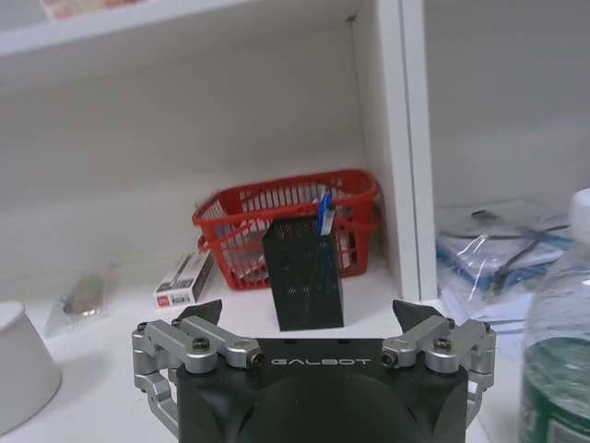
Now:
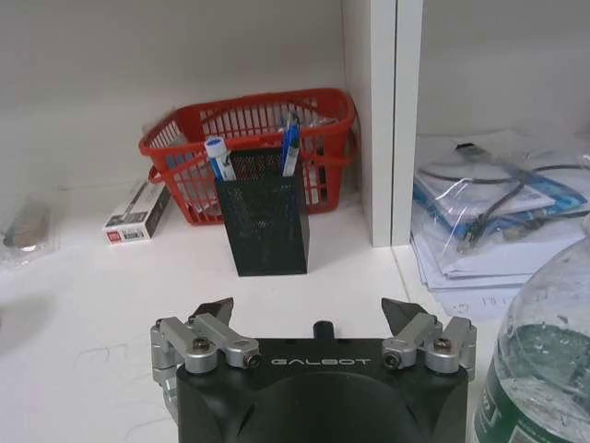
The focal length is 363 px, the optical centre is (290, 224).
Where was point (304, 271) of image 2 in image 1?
[341, 325]
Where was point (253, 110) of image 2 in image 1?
[286, 190]
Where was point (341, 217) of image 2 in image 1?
[371, 279]
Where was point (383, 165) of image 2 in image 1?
[406, 225]
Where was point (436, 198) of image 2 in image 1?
[457, 254]
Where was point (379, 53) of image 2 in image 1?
[396, 134]
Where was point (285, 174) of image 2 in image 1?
[322, 234]
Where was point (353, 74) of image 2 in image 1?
[373, 155]
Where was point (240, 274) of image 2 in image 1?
[282, 329]
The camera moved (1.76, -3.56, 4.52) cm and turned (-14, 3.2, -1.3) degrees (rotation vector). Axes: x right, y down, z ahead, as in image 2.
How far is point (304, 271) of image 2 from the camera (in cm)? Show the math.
In image 1: (341, 325)
Lens distortion: small
Corrected for the turn = (341, 325) rotated by (14, -3.2, 1.3) degrees = (318, 234)
Parallax in y = 234 - 271 = -37 px
Pixels from centre = 234 - 224 = 10 px
Depth = (focal length * move down - pixels from centre * move ahead) / parallax = (363 * (-3.56) - 10 * 4.52) / (-37) = (-1292.28 - 45.2) / (-37) = -1337.48 / (-37) = 36.1 cm
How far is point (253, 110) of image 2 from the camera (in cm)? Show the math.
In image 1: (286, 190)
Lens distortion: small
Corrected for the turn = (286, 190) rotated by (14, -3.2, 1.3) degrees = (267, 96)
Parallax in x = 267 - 253 = 14 px
Pixels from centre = 267 - 290 = -23 px
Depth = (focal length * move right - pixels from centre * move ahead) / parallax = (363 * 1.76 - (-23) * 4.52) / 14 = (638.88 - (-103.96)) / 14 = 742.84 / 14 = 53.1 cm
